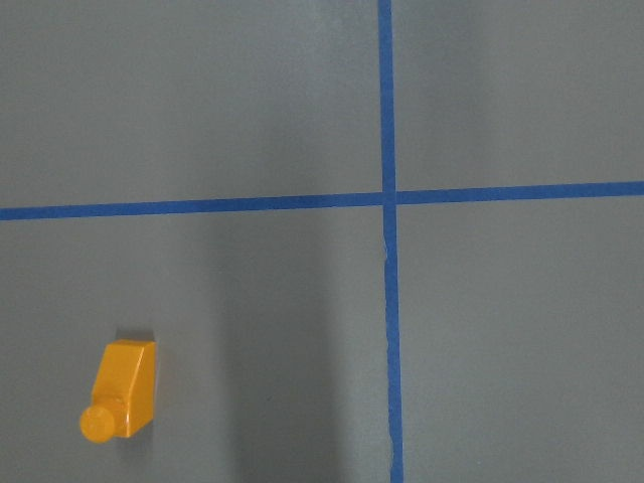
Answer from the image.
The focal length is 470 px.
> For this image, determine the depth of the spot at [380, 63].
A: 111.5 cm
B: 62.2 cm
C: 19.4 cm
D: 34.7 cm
D
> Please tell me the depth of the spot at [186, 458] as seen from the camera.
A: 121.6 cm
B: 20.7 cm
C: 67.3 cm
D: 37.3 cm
D
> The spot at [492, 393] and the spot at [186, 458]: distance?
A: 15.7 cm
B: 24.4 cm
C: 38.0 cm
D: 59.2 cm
B
